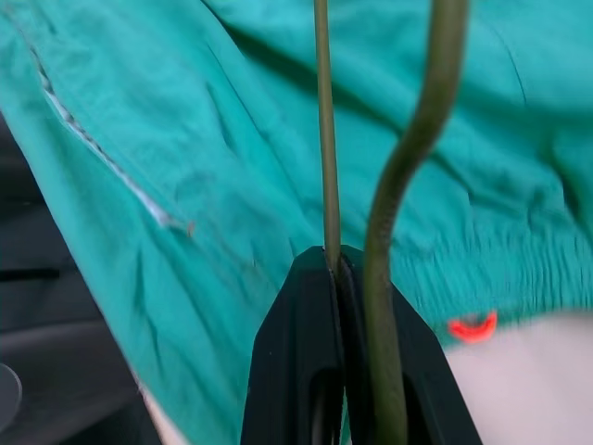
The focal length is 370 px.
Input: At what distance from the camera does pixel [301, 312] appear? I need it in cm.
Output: around 6.8 cm
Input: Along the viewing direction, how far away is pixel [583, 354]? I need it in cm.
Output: around 15.9 cm
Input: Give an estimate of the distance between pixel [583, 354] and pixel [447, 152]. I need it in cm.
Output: around 10.9 cm
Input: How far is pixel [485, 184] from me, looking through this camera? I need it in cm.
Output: around 14.7 cm
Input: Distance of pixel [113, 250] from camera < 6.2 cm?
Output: no
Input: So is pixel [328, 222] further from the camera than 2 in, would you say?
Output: yes
